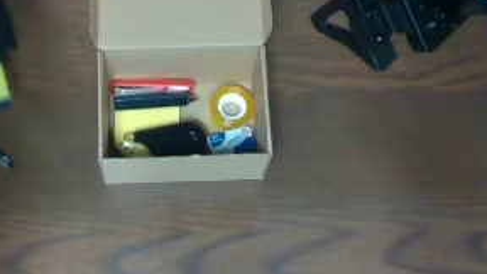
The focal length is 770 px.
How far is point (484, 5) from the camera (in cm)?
50.4
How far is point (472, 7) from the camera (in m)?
0.512
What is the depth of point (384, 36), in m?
0.538
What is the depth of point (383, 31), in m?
0.537
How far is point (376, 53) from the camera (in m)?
0.544
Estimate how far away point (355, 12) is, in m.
0.530
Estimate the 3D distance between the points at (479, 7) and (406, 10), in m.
0.046
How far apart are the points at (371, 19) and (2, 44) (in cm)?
40.1
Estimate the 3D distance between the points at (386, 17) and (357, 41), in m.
0.037
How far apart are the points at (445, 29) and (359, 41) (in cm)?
6.1
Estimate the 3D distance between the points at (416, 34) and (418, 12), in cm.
1.5
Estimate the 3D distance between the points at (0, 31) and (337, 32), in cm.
36.3
